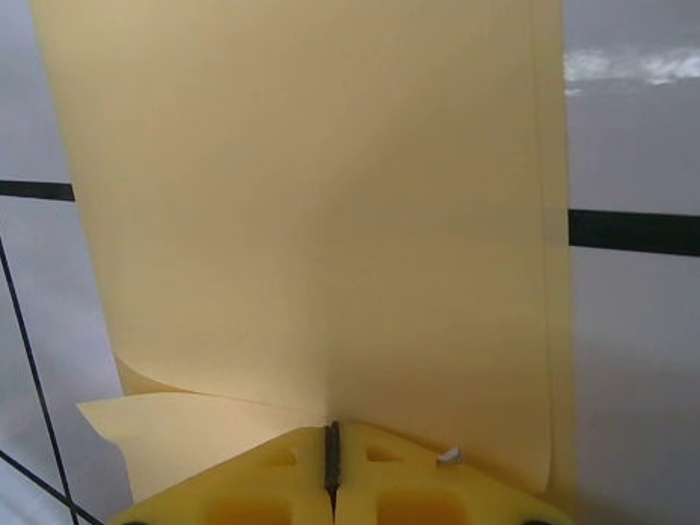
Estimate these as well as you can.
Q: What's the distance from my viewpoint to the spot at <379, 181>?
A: 76 mm.
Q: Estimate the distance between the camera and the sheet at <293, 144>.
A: 82 mm.
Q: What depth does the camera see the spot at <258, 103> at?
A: 84 mm.
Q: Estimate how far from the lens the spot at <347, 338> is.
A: 88 mm.
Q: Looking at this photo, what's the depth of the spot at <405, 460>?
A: 78 mm.
